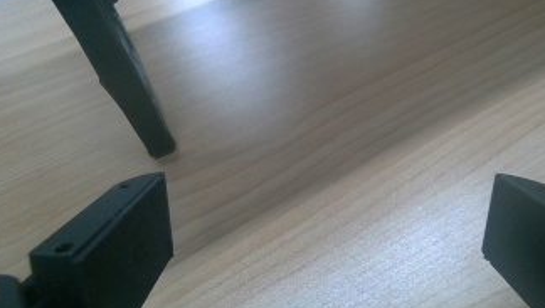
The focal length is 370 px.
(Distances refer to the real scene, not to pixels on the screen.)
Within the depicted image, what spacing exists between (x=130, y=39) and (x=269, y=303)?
24.2 cm

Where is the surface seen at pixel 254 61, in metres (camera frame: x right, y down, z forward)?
(-0.011, -0.060, 0.239)

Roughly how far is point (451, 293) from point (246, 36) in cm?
21.1

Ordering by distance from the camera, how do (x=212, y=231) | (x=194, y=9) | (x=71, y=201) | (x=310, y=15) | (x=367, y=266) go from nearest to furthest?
(x=367, y=266) → (x=212, y=231) → (x=71, y=201) → (x=310, y=15) → (x=194, y=9)

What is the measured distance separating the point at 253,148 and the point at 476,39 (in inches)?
5.90

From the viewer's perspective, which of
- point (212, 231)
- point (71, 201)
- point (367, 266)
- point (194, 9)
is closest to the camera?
point (367, 266)

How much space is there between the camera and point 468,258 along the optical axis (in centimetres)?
12.6

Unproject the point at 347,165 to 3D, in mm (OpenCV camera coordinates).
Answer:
(35, 5, 166)

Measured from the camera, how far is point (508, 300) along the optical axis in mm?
113

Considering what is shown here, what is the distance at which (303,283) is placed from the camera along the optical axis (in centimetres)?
13.2

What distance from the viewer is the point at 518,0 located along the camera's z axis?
0.233 m

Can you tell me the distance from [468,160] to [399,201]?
0.038 metres

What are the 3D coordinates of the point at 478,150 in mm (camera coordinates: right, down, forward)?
(92, -2, 157)

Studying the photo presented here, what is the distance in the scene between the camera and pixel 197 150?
0.627 feet

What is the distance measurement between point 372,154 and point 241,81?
0.098 m

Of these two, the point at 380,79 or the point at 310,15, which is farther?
the point at 310,15

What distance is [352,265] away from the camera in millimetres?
133

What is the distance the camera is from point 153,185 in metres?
0.092

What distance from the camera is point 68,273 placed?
63 millimetres

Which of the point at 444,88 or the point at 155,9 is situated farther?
the point at 155,9

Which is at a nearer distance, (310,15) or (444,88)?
(444,88)

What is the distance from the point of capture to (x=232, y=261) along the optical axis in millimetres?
144

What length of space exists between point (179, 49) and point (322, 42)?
103 mm
